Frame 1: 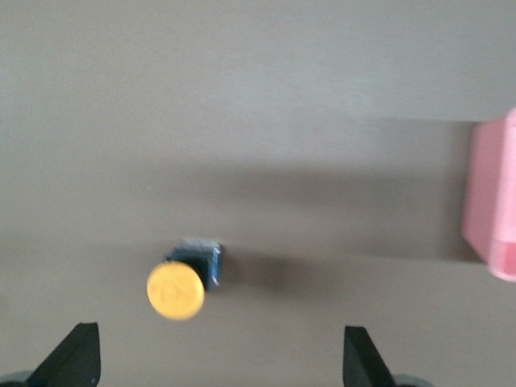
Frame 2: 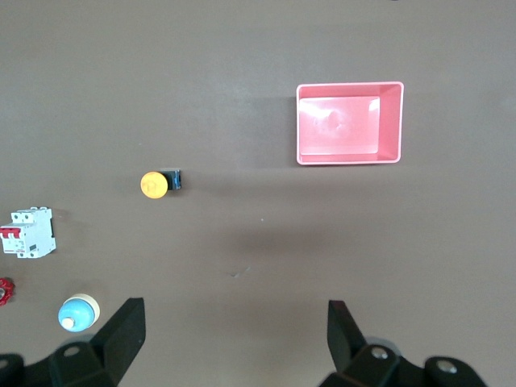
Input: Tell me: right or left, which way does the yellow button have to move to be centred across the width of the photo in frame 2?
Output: right
